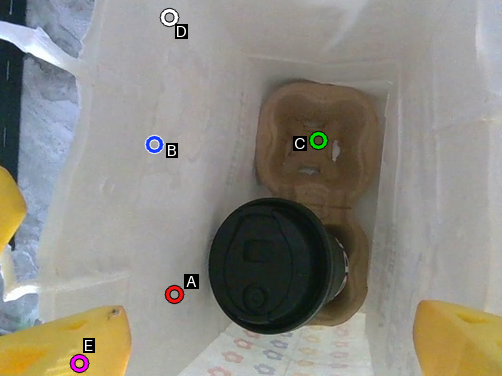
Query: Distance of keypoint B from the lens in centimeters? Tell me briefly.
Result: Around 17.4 cm.
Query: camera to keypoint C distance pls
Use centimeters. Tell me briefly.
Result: Around 35.8 cm.
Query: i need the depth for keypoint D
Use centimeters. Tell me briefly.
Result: 16.4 cm from the camera.
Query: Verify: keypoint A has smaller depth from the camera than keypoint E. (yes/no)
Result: No.
